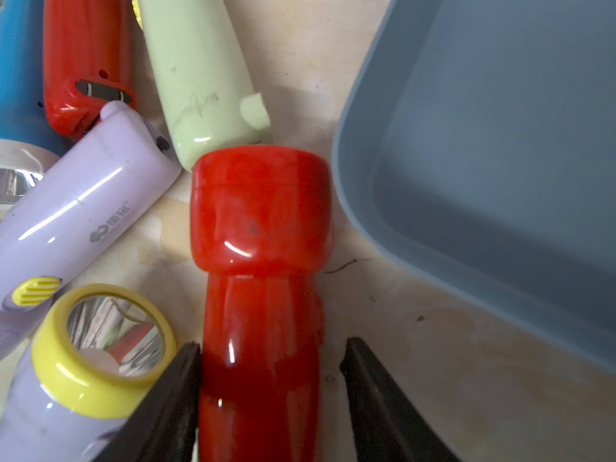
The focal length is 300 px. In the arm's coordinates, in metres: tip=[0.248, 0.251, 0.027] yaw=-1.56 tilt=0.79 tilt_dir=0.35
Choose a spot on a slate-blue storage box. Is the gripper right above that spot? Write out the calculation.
Slate-blue storage box: at (548, 117)
Going straight down, the gripper lands at: (276, 361)
Error right in the image: about 0.090 m
Error up in the image: about 0.073 m
Image right, in the arm's axes = (cos(yaw), sin(yaw)) = (cos(-1.56), sin(-1.56)) = (0.011, -1.000)
Image up, in the arm's axes = (-sin(yaw), cos(yaw)) = (1.000, 0.011)
Move = error right * image right + error up * image up = 0.090 * (0.011, -1.000) + 0.073 * (1.000, 0.011) = (0.074, -0.089) m
Goal = tip + move = (0.248, 0.251) + (0.074, -0.089) = (0.322, 0.162) m
Distance to move = sqrt(0.074^2 + (-0.089)^2) = 0.116 m
Lined up (within 0.02 m)? 0.116 >= 0.02, so no
